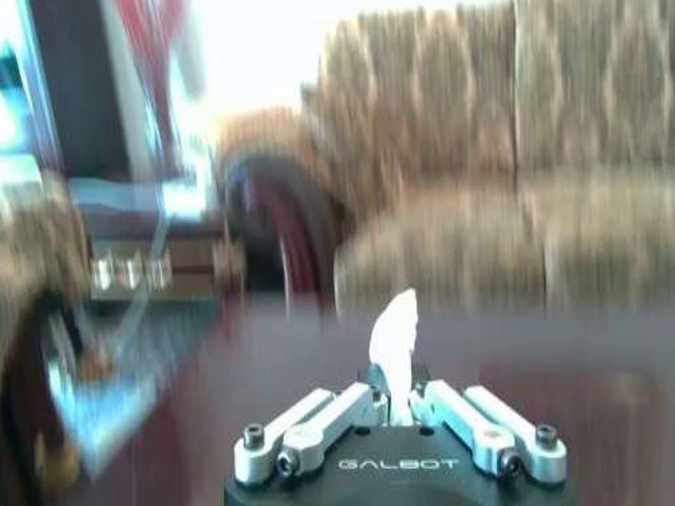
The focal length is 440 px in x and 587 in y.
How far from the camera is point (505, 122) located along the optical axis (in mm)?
1491

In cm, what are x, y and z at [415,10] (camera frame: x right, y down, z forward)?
(28.6, -66.3, 154.0)

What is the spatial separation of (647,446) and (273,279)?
3.261ft

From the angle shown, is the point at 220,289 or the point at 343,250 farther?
the point at 220,289

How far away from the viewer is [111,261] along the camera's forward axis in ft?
4.75

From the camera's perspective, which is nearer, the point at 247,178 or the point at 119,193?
the point at 247,178

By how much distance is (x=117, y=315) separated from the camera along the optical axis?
1.50m

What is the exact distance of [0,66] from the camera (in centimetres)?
191.3

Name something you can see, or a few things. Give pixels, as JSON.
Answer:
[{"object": "white tissue", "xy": [394, 333]}]

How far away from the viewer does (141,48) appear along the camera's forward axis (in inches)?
74.79

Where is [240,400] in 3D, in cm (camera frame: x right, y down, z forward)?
(-12.1, 13.9, 56.0)

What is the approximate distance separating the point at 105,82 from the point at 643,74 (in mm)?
2271

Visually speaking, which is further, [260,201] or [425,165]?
[425,165]

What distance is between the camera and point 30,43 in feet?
5.88

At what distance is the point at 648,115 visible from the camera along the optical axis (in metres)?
1.36

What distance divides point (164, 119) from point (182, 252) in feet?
2.68

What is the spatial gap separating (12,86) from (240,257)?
55.47 inches

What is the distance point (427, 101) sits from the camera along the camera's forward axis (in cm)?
153.9
